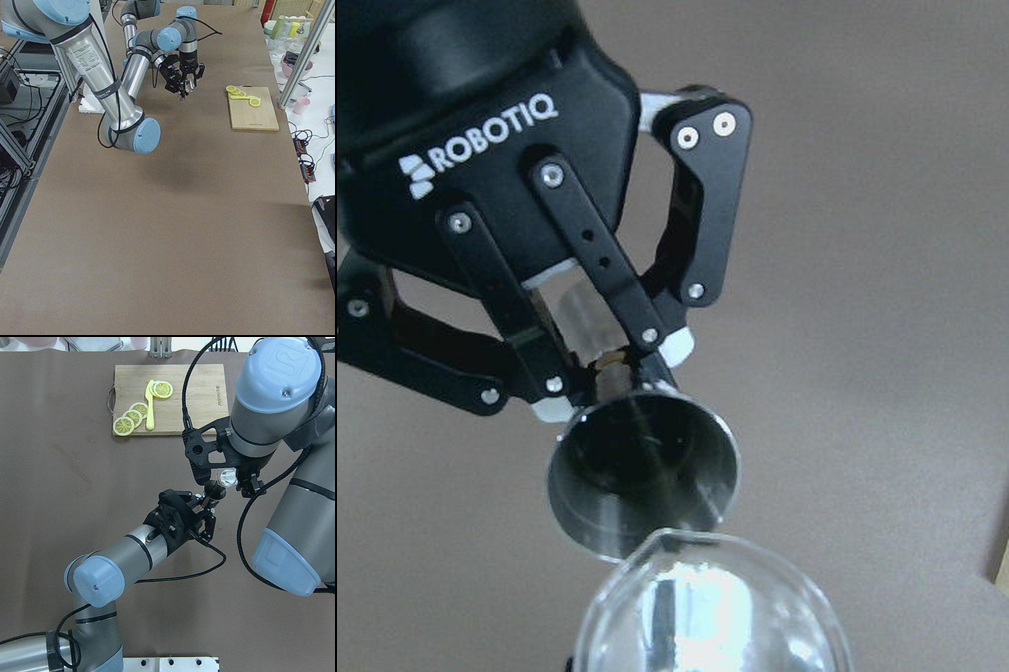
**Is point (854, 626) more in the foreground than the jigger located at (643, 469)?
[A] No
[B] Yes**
[A] No

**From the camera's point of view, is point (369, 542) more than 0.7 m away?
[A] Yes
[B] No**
[B] No

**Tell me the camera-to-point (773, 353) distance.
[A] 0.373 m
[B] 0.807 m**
[A] 0.373 m

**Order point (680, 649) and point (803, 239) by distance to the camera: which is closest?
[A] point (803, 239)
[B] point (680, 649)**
[B] point (680, 649)

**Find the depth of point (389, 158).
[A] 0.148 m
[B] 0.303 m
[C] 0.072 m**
[A] 0.148 m

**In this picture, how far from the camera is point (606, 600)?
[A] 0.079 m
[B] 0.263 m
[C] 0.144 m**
[C] 0.144 m

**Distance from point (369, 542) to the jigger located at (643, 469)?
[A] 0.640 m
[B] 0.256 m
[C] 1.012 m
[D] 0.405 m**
[B] 0.256 m

